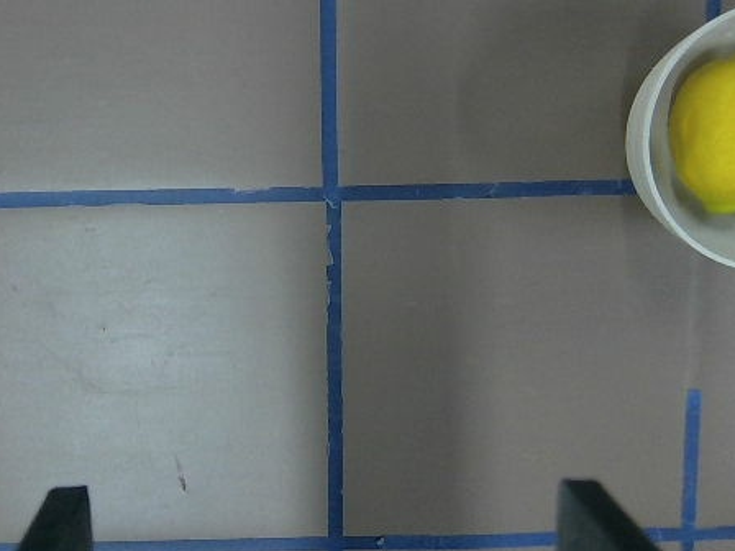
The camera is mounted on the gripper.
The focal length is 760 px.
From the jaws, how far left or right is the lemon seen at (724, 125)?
From here, 0.255 meters right.

